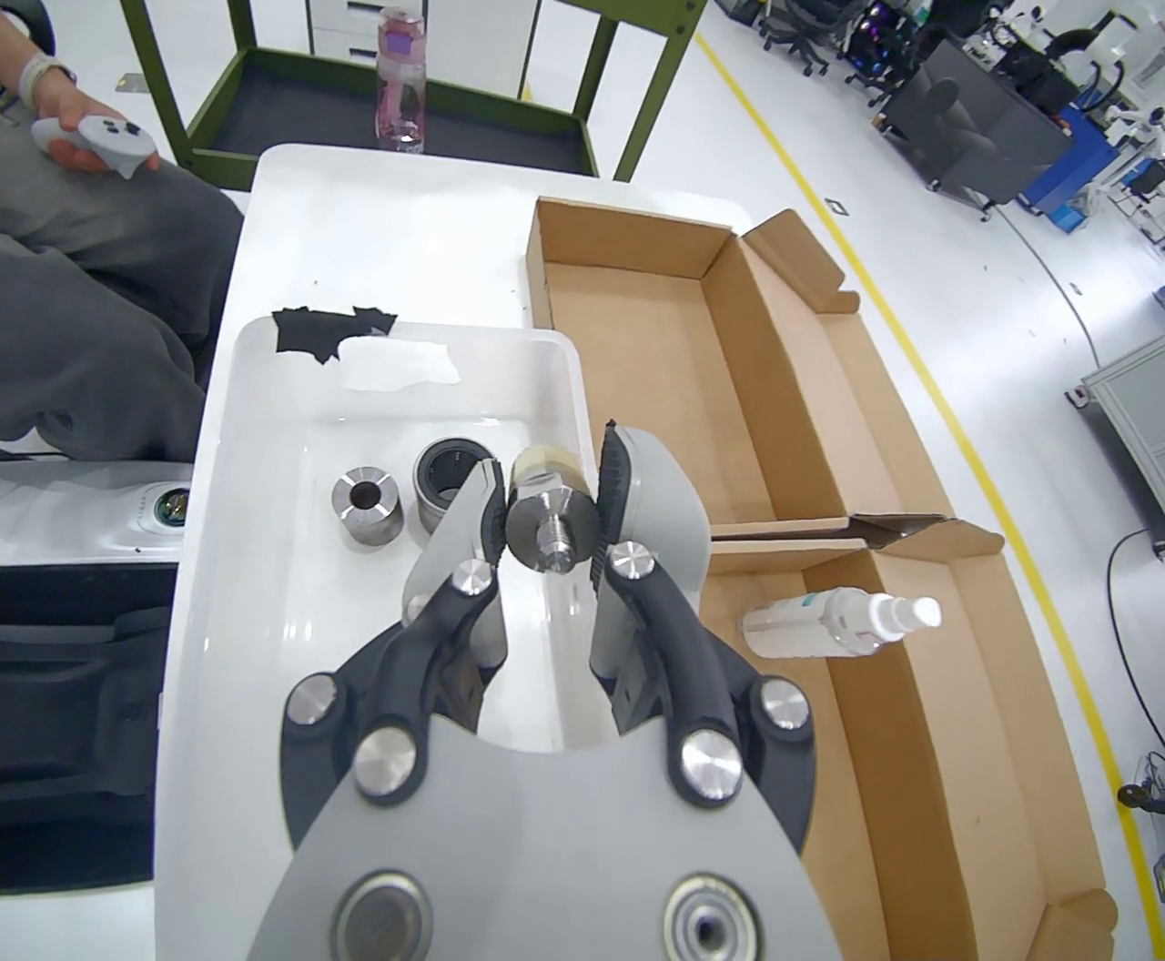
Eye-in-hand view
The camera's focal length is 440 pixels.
required jaw opening for the spray bottle: 0.04 m
the steel cylinder distance to camera: 0.28 m
the white tray camera distance: 0.23 m
estimated depth of the spray bottle: 0.25 m
